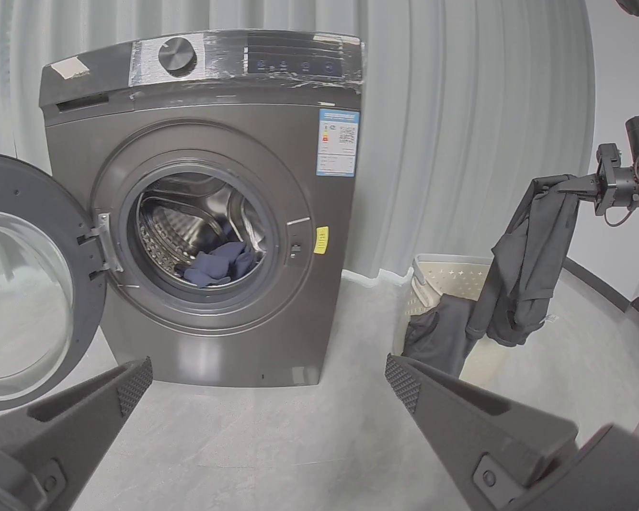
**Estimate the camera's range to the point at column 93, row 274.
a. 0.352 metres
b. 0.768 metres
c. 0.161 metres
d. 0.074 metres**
a. 0.352 metres

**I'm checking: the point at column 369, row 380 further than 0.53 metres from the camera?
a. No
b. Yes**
b. Yes

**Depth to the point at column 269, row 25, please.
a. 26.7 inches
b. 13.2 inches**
a. 26.7 inches

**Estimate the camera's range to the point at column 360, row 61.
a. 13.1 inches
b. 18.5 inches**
a. 13.1 inches

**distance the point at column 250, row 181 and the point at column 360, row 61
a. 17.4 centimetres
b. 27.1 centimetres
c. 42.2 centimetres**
b. 27.1 centimetres

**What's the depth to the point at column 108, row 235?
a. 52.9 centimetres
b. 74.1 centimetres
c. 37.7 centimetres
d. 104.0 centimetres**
c. 37.7 centimetres

